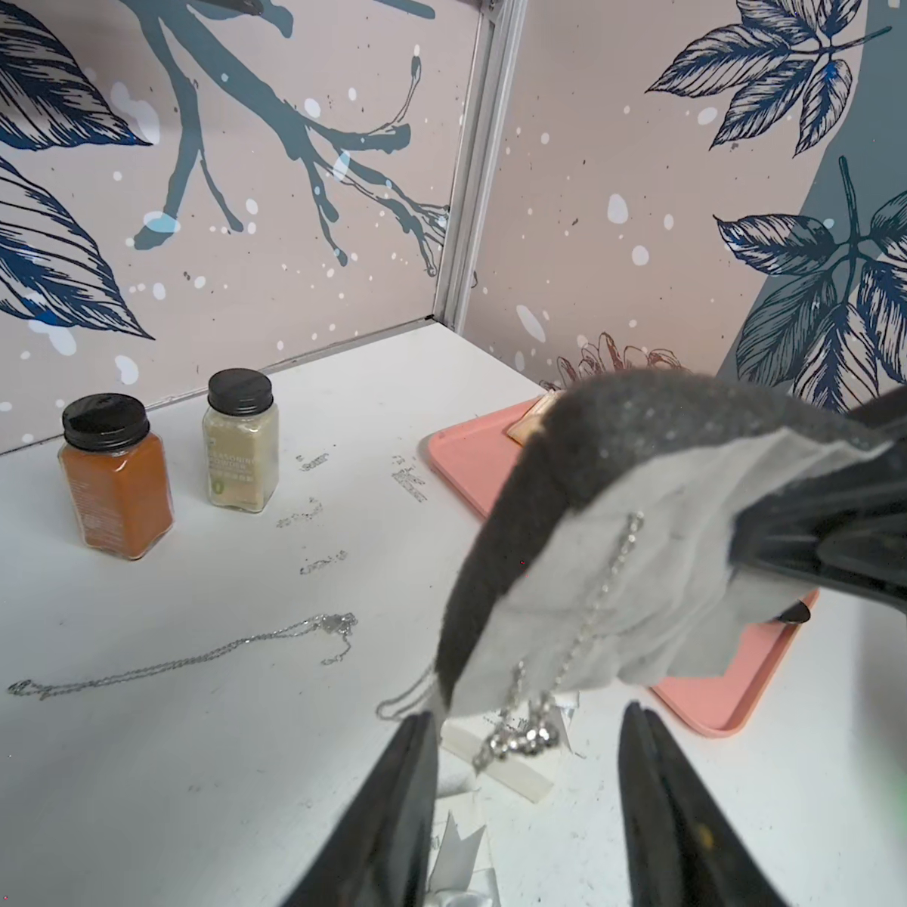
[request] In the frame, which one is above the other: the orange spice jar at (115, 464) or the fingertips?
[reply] The orange spice jar at (115, 464).
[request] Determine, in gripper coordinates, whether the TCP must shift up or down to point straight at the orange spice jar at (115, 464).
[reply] Down.
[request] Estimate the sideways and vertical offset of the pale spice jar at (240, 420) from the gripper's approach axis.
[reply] Left by 213 millimeters, down by 68 millimeters.
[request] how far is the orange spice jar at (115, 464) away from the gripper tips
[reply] 348 millimeters.
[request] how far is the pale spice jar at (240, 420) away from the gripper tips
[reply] 360 millimeters.
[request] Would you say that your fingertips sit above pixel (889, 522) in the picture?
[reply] No.
